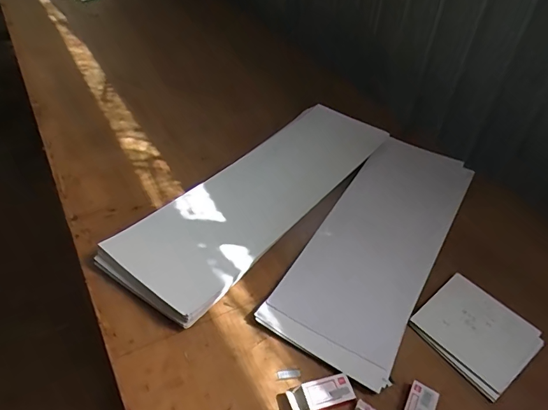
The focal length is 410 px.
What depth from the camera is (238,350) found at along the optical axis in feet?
2.013

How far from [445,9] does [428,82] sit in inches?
8.11

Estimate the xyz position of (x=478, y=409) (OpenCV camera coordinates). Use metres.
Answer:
(0.291, 0.290, 0.577)

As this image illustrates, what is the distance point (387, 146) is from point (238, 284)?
542 mm

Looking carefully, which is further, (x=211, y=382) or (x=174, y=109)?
(x=174, y=109)

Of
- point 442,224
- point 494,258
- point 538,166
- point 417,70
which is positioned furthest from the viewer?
point 417,70

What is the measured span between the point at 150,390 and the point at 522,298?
24.82 inches

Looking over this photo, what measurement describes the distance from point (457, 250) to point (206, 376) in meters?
0.525

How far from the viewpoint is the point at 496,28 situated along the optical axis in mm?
1024

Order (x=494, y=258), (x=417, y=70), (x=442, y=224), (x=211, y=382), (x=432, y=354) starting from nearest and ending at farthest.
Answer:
(x=211, y=382), (x=432, y=354), (x=494, y=258), (x=442, y=224), (x=417, y=70)

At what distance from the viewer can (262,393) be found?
567 mm

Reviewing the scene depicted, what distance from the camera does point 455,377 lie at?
61.1 centimetres

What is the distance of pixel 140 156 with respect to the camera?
3.153 ft

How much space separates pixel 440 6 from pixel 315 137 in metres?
0.532

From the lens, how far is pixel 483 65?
1084 millimetres

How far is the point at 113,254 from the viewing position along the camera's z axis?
2.266ft

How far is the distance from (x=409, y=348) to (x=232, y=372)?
10.91 inches

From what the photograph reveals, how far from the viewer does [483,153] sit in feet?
3.737

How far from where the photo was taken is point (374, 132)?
1.035 metres

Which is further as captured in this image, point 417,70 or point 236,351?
point 417,70

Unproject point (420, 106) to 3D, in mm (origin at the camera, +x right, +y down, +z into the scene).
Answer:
(460, -310, 1278)

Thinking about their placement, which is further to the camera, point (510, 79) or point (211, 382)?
point (510, 79)

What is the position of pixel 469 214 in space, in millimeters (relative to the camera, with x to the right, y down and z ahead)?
(421, 20, 871)
